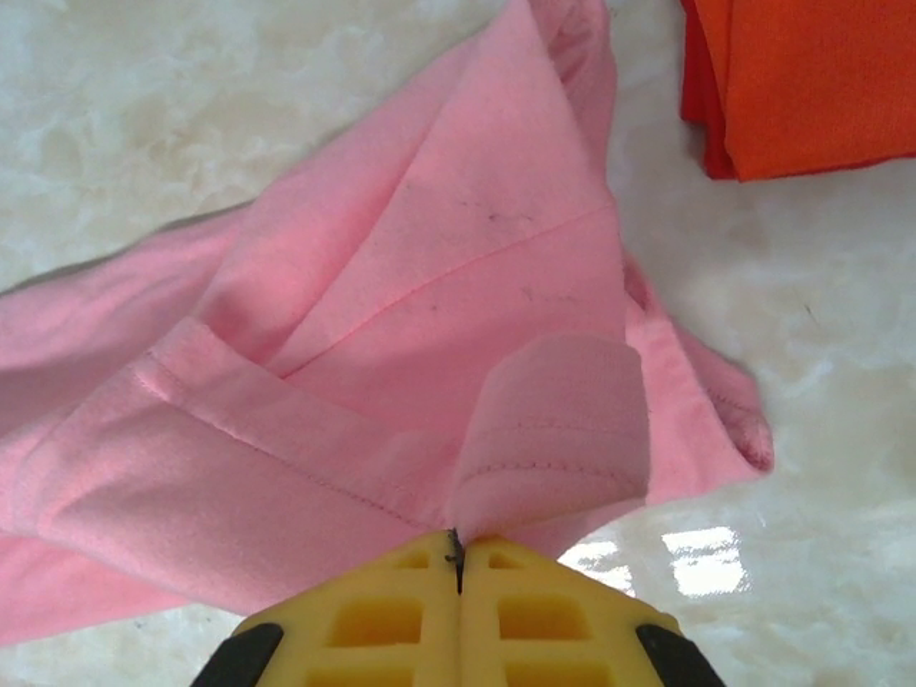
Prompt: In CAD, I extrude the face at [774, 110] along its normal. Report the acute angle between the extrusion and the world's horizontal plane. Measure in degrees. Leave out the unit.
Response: 72

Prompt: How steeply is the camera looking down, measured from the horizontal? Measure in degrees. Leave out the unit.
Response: 80

